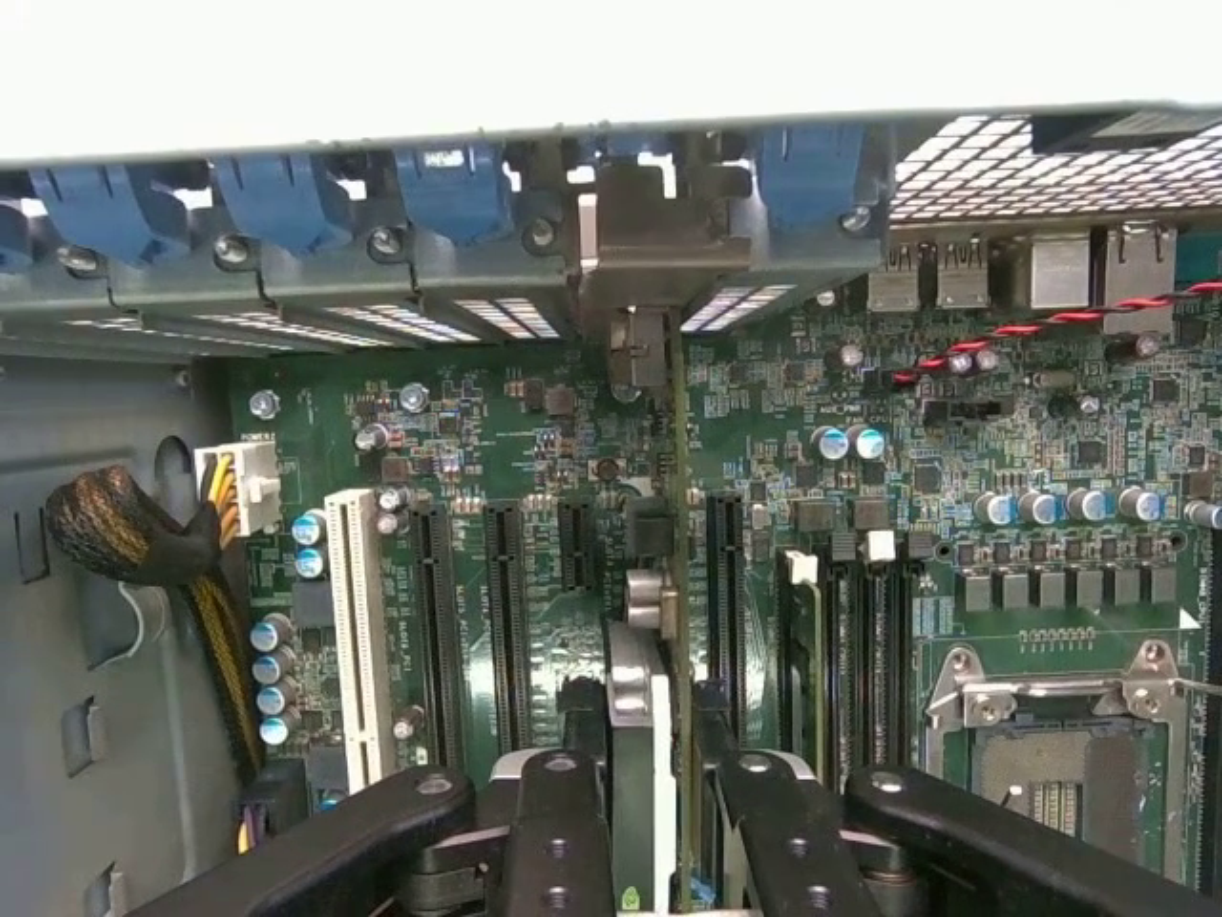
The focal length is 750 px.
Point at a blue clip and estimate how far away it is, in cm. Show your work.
Position in the image: (457, 190)
Edge pixels: (403, 199), (510, 191)
Size in the image = √((510 − 403)² + (199 − 191)²) = 107 px
Physical size ≈ 1.2 cm
Distance = focal length × physical size ÷ size in the image = 750 × 1.2 ÷ 107 = 8.4 cm
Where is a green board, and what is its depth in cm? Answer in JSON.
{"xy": [476, 440], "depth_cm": 21.0}
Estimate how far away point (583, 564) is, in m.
0.21
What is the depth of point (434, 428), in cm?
21.0
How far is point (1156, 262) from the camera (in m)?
0.18
